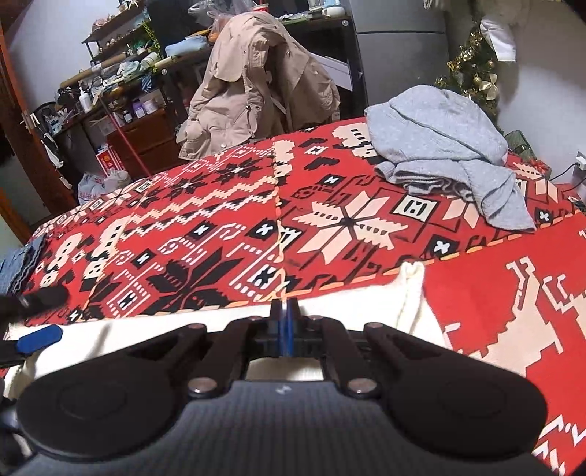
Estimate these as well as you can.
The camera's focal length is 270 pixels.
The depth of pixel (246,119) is 77.6 cm.
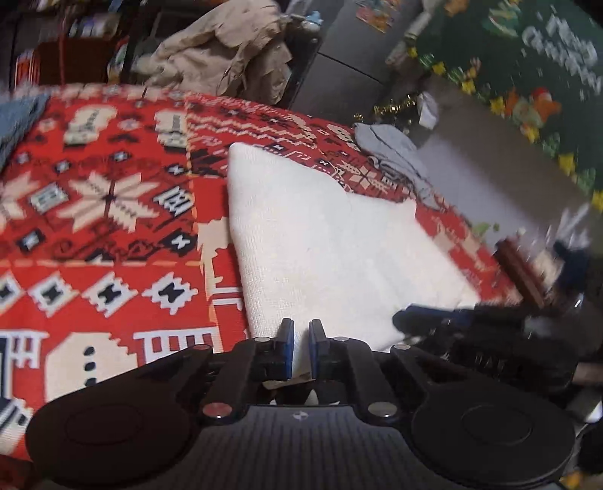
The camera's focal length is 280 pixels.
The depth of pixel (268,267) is 18.8 cm.
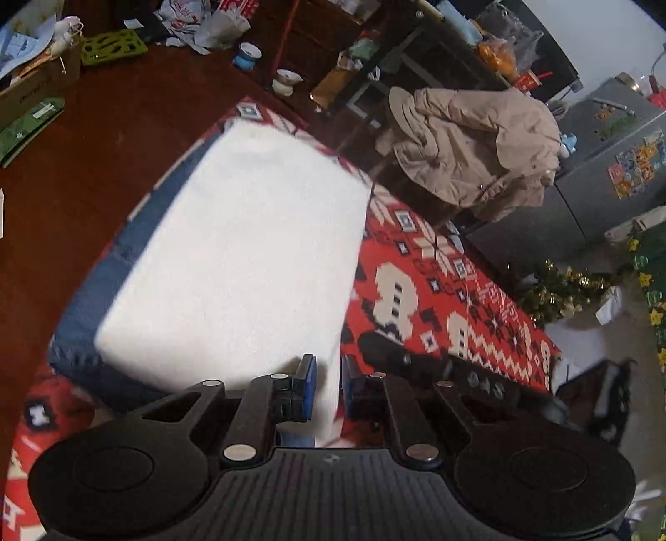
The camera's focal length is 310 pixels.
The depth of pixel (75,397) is 14.2 cm.
